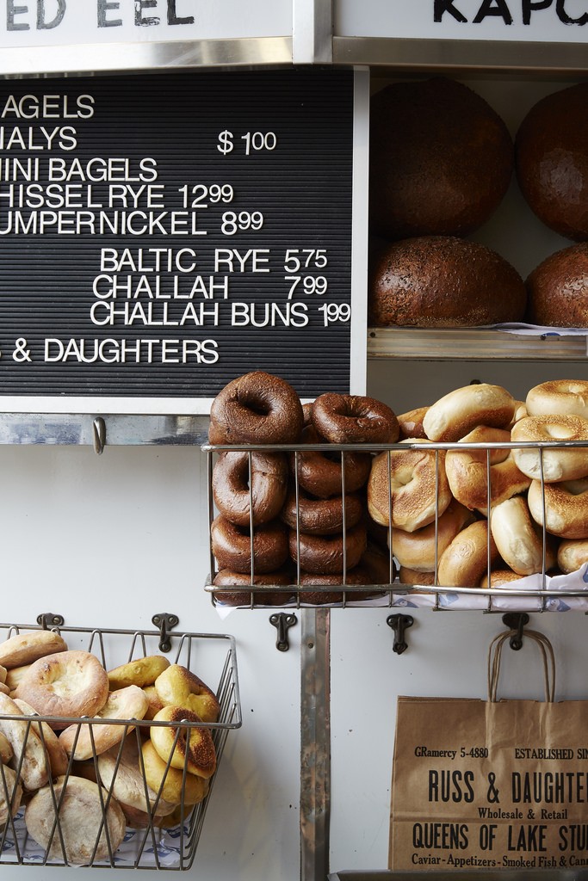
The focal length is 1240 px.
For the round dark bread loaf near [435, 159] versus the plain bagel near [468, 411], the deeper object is the round dark bread loaf.
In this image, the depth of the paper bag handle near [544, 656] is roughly 173 centimeters.
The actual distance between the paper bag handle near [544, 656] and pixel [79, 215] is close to 87 centimeters.
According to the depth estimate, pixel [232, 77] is 162 centimeters from the camera.
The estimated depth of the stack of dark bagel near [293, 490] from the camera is 143 centimeters.
